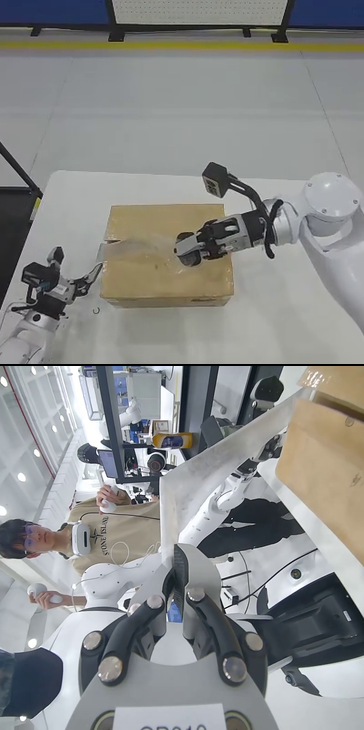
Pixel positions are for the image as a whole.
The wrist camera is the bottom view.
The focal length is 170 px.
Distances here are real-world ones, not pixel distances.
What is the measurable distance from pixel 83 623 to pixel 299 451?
53.1 cm

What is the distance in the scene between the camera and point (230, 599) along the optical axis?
172.6 cm

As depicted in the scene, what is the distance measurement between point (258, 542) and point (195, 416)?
67.8 centimetres

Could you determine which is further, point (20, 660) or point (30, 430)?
point (30, 430)

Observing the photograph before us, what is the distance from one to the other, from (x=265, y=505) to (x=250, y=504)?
0.097 metres

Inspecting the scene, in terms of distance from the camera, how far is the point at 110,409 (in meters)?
0.500

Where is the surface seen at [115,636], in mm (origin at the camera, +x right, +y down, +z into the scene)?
(-27, 36, 66)

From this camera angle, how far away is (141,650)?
2.85 inches

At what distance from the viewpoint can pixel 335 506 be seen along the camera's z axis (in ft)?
0.655

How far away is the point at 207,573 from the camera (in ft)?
0.315

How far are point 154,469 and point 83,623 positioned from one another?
1.323 meters

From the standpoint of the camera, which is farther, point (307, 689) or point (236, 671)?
point (307, 689)

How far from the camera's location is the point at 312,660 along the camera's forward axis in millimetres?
567

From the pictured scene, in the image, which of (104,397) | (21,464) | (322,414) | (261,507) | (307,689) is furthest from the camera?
(21,464)

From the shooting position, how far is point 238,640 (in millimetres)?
70

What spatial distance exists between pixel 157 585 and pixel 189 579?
0.063 feet

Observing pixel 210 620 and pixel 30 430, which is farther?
pixel 30 430

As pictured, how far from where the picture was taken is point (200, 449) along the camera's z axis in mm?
668

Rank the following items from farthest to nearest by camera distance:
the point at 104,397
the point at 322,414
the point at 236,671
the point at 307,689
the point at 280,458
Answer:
the point at 307,689 → the point at 104,397 → the point at 280,458 → the point at 322,414 → the point at 236,671

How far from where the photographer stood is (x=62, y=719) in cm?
26.7

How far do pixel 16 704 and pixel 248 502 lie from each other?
109.9 cm

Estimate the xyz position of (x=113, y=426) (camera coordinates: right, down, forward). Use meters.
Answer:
(-0.234, -0.407, 0.544)

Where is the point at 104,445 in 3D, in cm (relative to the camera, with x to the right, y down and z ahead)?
(-66.5, -85.8, 136.3)
